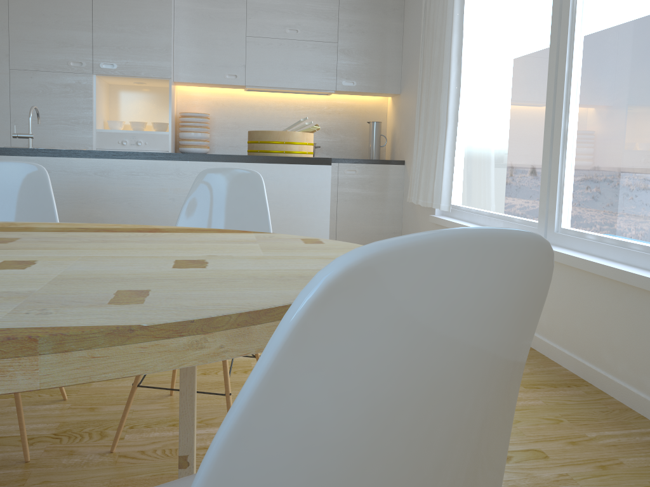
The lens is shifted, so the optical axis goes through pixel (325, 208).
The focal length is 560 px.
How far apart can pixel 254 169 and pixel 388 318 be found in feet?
8.58

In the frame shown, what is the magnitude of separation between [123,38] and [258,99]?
1.31 metres

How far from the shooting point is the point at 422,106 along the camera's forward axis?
431 centimetres

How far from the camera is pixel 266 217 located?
2.09 metres

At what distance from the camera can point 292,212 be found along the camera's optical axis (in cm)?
300

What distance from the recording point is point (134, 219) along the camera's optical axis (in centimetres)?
285

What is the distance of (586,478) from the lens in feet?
5.62

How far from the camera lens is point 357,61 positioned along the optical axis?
197 inches

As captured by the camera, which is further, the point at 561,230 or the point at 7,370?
the point at 561,230

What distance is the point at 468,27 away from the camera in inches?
155

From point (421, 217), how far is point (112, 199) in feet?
8.28

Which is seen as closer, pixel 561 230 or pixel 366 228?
pixel 561 230

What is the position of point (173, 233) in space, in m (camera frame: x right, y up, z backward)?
(-0.42, -0.07, -1.55)

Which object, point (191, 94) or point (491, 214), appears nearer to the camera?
point (491, 214)

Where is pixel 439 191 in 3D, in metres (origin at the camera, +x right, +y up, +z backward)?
(0.81, 0.12, -3.95)

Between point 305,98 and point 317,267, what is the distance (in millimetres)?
4362

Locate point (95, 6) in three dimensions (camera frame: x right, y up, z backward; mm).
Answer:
(-1788, 1576, -4377)

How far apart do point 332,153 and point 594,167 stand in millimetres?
3080

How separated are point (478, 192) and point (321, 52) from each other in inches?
79.8

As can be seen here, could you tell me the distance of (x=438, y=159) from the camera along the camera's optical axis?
394 cm

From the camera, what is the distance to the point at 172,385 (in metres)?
2.19

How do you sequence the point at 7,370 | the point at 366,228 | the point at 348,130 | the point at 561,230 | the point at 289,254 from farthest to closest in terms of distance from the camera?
1. the point at 348,130
2. the point at 366,228
3. the point at 561,230
4. the point at 289,254
5. the point at 7,370

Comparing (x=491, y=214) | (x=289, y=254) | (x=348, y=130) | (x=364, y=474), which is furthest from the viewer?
(x=348, y=130)
